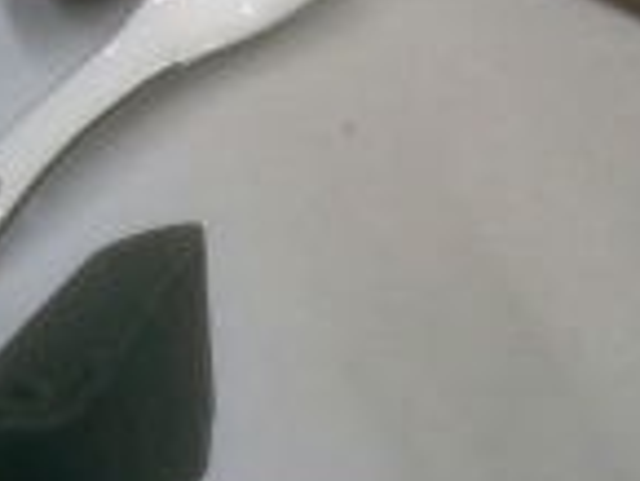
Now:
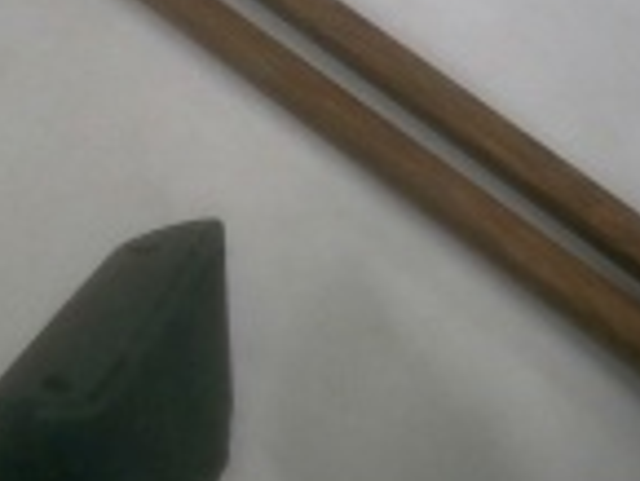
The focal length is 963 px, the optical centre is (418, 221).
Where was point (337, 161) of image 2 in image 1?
out of view
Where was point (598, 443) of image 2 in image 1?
out of view
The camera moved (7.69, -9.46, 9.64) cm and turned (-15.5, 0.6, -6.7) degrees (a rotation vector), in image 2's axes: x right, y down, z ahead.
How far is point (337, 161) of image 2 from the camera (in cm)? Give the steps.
Match in image 1: out of view, so can't triangulate
Depth by eye: about 12.3 cm
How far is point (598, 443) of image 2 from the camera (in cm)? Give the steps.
Match in image 1: out of view, so can't triangulate
Depth by eye: about 11.8 cm
